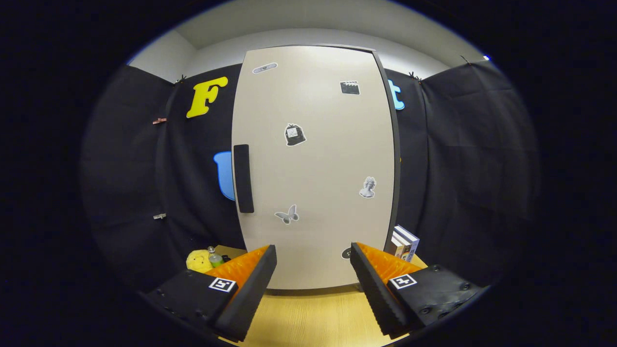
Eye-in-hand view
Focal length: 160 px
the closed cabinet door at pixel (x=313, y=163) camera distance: 305 millimeters.
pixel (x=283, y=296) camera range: 416 millimeters.
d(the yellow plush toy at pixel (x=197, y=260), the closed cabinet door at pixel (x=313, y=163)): 690 millimeters.
